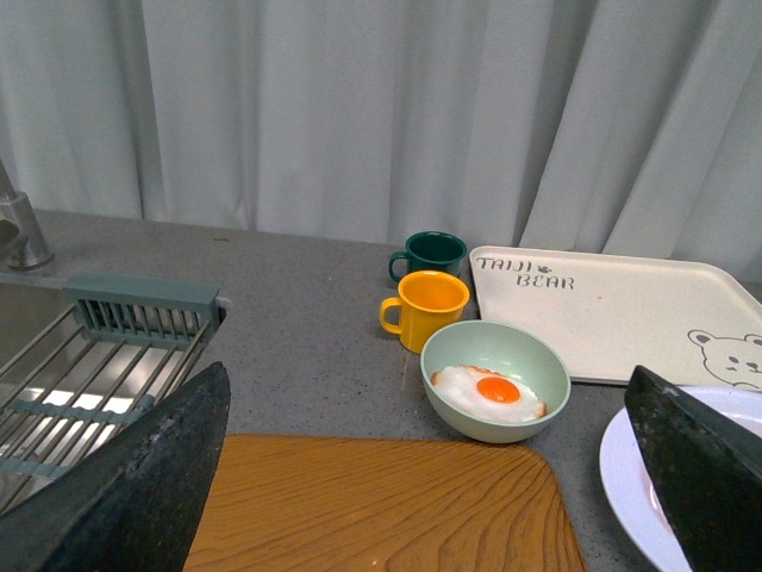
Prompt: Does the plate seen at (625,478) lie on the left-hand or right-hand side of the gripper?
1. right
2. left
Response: 1.

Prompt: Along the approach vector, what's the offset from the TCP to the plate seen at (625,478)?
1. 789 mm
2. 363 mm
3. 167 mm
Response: 3.

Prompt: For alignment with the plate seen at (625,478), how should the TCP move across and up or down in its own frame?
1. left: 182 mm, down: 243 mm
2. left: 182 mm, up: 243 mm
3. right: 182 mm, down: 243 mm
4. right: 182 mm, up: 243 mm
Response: 3.

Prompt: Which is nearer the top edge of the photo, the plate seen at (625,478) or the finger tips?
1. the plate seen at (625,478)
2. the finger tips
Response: 2.

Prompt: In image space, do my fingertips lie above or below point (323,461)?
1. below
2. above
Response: 2.

